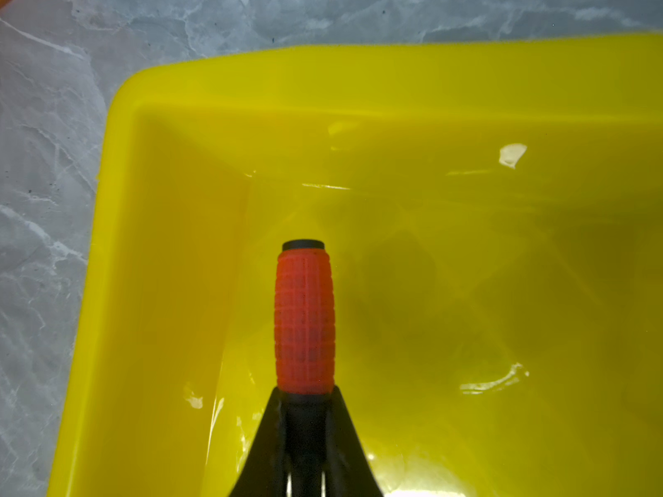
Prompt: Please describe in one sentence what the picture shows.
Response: A red and black textured handle-like object is seen from above, near dark gripper fingers, over a glossy yellow plastic tub resting on a grey marbled surface.

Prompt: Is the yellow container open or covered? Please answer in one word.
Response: Open

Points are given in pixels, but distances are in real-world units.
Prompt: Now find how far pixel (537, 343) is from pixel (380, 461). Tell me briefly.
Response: 7.9 centimetres or so.

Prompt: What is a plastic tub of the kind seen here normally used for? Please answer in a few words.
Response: Holding or storing items

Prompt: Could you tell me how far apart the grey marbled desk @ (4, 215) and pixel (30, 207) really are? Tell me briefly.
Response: 2.9 centimetres

